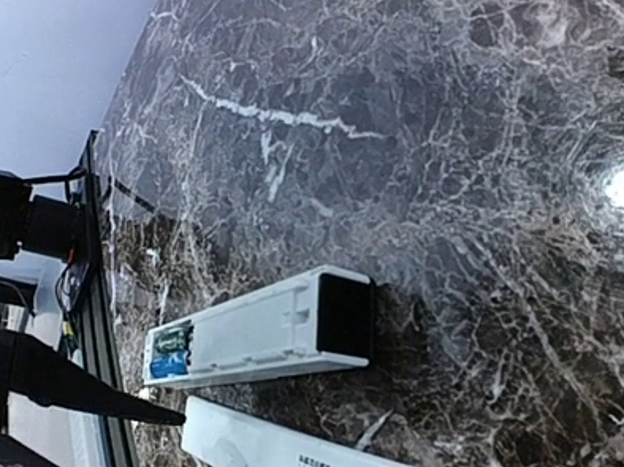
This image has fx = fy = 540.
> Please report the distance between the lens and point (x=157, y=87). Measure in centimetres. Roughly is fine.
Point (x=157, y=87) sits about 47 cm away.
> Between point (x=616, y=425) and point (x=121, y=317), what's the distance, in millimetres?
roughly 358 mm
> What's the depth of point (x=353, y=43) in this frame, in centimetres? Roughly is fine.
23 cm.
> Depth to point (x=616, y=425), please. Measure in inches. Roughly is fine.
Roughly 4 in from the viewpoint.
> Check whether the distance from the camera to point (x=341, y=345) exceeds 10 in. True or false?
false
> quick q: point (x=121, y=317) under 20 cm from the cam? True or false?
false
